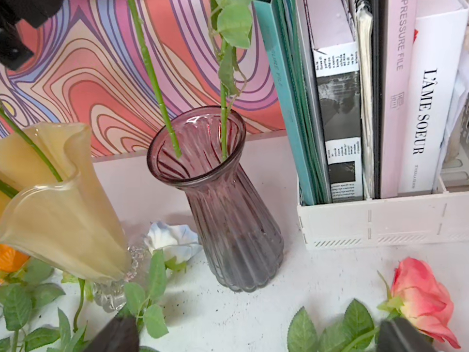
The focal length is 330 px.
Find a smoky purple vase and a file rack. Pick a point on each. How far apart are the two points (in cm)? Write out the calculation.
Smoky purple vase: pixel (228, 214), depth ≈ 34.2 cm
File rack: pixel (418, 214), depth ≈ 37.8 cm
Difference across the image ≈ 21.8 cm
Depth difference = 37.8 − 34.2 = 3.6 cm
Distance = √(difference across the image² + depth difference²) = √(21.8² + 3.6²) = 22.1 cm
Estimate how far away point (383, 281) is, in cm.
39.7
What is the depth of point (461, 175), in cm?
47.1
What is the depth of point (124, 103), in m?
0.633
